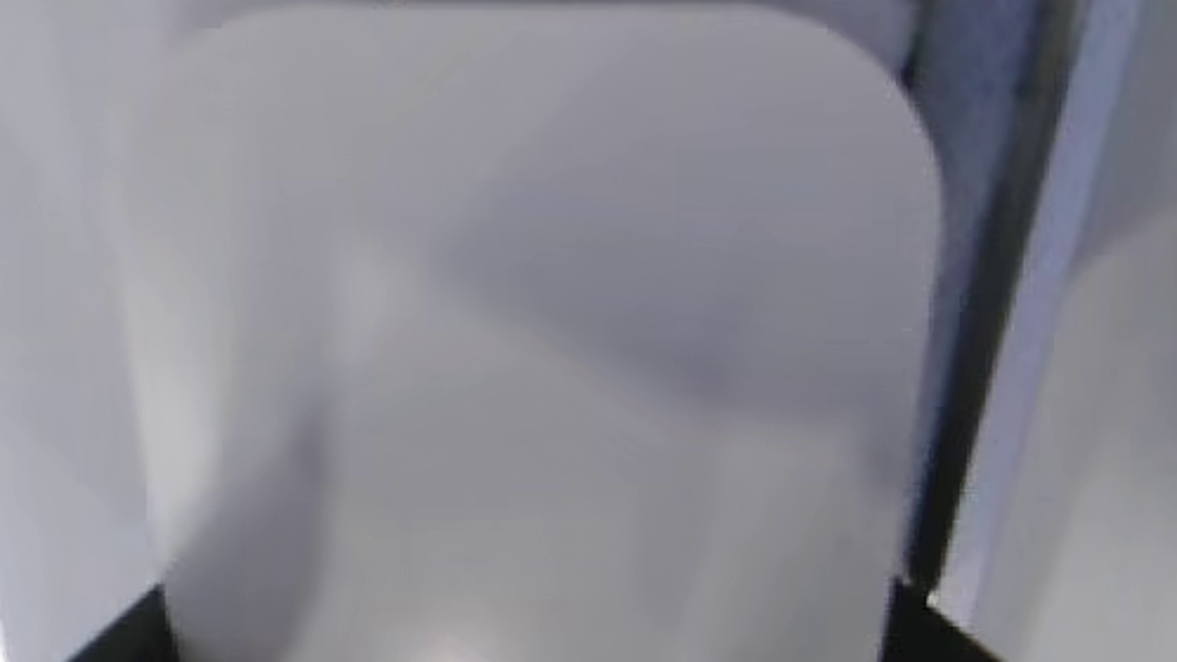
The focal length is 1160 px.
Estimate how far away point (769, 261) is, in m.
0.09
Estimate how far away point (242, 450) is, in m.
0.09
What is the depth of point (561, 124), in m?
0.08
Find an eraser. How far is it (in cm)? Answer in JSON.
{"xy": [525, 396], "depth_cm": 9.0}
